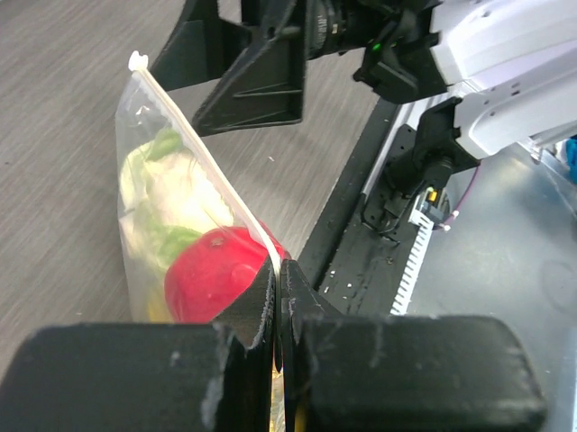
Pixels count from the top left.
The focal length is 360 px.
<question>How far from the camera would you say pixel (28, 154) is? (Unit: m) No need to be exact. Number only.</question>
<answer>0.37</answer>
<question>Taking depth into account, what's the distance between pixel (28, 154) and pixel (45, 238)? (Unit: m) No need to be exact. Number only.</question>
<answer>0.09</answer>
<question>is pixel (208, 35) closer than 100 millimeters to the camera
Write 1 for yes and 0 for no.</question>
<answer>0</answer>
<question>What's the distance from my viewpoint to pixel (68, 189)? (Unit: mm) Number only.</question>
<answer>374</answer>
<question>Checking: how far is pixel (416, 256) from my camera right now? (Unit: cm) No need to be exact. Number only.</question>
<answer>52</answer>
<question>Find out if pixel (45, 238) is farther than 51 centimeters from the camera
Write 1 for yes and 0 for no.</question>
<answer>0</answer>
